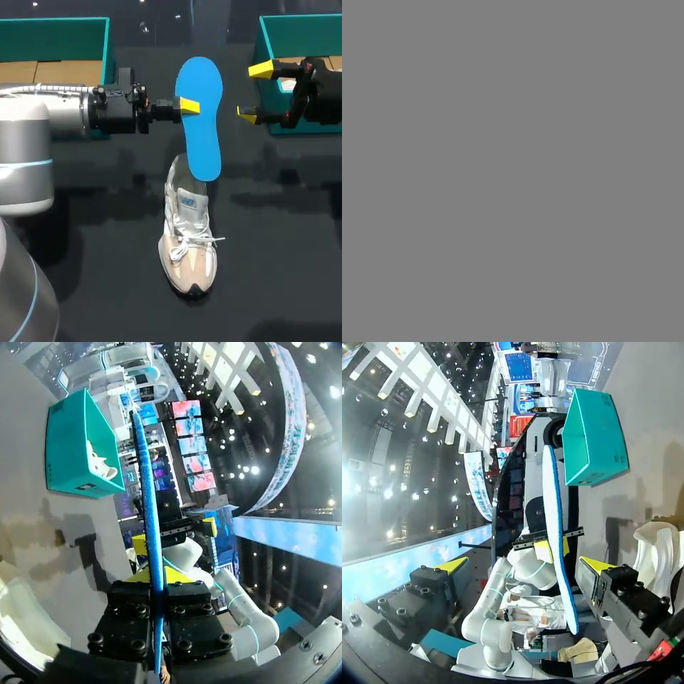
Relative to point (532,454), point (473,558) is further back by 4.9 meters.
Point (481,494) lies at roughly 7.3 meters from the camera.
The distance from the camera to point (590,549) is 0.7 meters.
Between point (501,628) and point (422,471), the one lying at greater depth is point (422,471).
